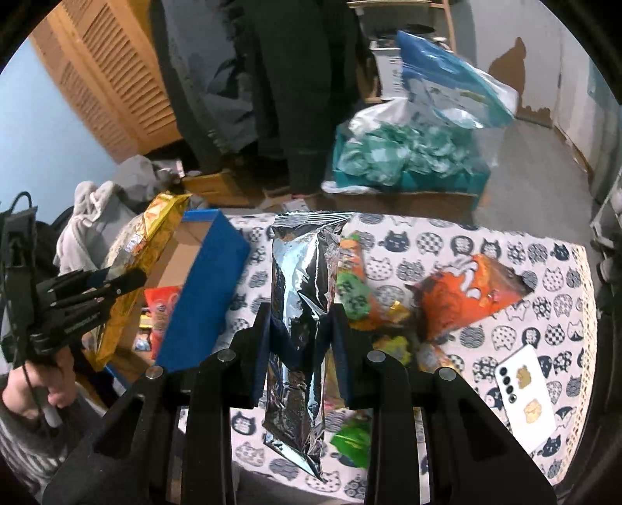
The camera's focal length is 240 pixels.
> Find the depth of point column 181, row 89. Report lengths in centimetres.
Roughly 48.4 centimetres from the viewpoint.
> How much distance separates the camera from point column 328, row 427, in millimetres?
I'd say 243 millimetres.
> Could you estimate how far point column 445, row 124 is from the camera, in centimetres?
Estimated at 32.7 centimetres.
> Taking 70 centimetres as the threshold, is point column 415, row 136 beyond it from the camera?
no
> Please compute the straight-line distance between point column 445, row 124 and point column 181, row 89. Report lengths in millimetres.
642 millimetres or so.
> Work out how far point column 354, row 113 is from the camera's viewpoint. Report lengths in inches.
20.3 inches, roughly.
